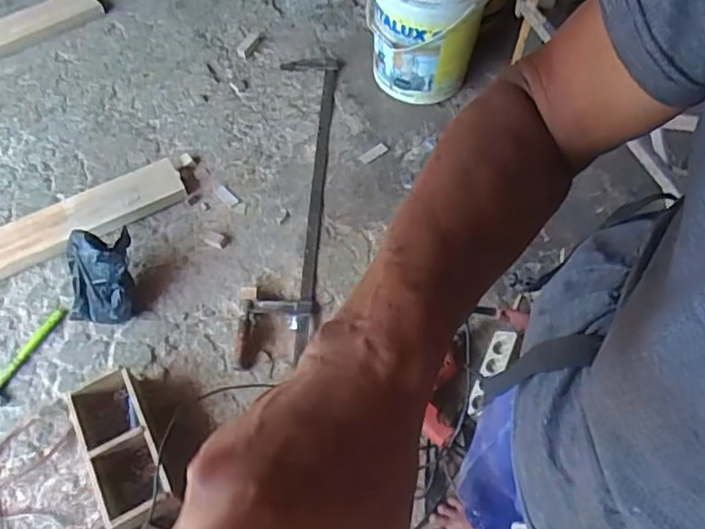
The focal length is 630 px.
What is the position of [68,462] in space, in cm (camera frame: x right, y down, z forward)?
(-57.4, 39.9, 127.4)

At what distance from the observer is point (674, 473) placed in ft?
1.049

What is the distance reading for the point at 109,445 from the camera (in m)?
1.190

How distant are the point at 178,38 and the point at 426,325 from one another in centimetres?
185.2

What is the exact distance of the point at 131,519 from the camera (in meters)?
1.147

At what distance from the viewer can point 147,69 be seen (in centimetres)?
182.6

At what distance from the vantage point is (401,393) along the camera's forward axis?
250 mm

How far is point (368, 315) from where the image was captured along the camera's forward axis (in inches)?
10.87

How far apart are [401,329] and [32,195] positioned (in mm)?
1589

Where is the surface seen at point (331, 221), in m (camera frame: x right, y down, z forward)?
(-0.053, -0.107, 1.556)

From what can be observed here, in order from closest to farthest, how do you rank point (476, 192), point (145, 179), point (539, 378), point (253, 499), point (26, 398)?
point (253, 499)
point (476, 192)
point (539, 378)
point (26, 398)
point (145, 179)

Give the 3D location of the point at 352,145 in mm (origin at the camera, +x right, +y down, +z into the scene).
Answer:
(1, -317, 1660)

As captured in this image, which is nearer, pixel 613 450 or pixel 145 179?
pixel 613 450

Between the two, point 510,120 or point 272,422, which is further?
point 510,120

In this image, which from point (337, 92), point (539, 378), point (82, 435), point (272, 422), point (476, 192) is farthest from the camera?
point (337, 92)

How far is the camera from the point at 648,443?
12.80 inches

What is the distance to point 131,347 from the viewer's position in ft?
4.598

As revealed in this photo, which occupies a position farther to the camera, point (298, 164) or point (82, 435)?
point (298, 164)

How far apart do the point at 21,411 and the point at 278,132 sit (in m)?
0.918

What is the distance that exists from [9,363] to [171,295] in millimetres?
367

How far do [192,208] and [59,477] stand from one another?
678mm

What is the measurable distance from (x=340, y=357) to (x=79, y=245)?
4.002 ft

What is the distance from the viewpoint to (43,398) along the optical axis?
1346mm
